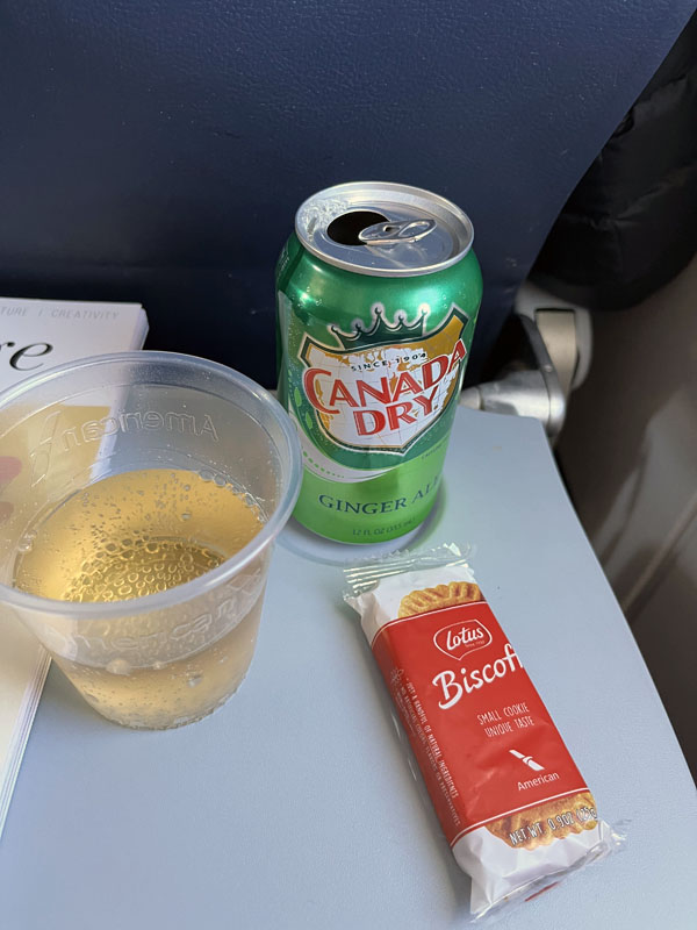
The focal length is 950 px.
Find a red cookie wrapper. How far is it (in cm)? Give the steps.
Position in the image: (475, 728)
Opposite edges: (395, 557), (548, 885)
Apparent size = sqrt((548 - 395)^2 + (885 - 557)^2) = 362 px
Physical size: about 11.2 cm
Depth = focal length * physical size / apparent size = 950 * 11.2 / 362 = 29.4 cm
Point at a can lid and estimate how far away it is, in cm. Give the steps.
Position in the image: (383, 228)
Opposite edges: (295, 221), (472, 237)
Apparent size = sqrt((472 - 295)^2 + (237 - 221)^2) = 178 px
Physical size: about 5.6 cm
Depth = focal length * physical size / apparent size = 950 * 5.6 / 178 = 29.9 cm
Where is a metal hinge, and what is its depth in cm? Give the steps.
Position in the image: (537, 360)
Opposite edges: (512, 414), (565, 301)
Apparent size = sqrt((565 - 512)^2 + (414 - 301)^2) = 125 px
Physical size: about 6.0 cm
Depth = focal length * physical size / apparent size = 950 * 6.0 / 125 = 45.6 cm
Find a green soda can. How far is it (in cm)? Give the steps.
Position in the image: (374, 352)
Opposite edges: (360, 541), (385, 185)
Apparent size = sqrt((385 - 360)^2 + (541 - 185)^2) = 357 px
Physical size: about 11.3 cm
Depth = focal length * physical size / apparent size = 950 * 11.3 / 357 = 30.1 cm
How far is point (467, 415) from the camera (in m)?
0.413
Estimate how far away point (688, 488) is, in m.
0.436
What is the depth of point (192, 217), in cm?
37.3
